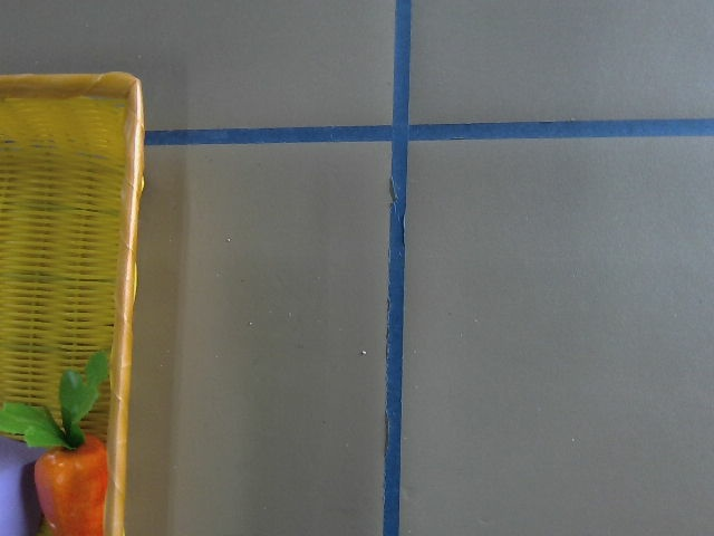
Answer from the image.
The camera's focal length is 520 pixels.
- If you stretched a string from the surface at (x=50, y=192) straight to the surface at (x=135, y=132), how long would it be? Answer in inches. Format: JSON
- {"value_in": 4.5}
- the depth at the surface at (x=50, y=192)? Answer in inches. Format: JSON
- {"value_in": 14.0}
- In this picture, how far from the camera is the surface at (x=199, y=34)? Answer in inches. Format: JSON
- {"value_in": 13.7}
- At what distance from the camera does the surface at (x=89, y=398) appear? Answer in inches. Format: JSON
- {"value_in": 12.6}
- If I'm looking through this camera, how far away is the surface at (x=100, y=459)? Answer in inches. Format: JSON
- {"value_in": 12.8}
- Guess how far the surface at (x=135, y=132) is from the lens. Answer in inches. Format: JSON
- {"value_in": 11.3}
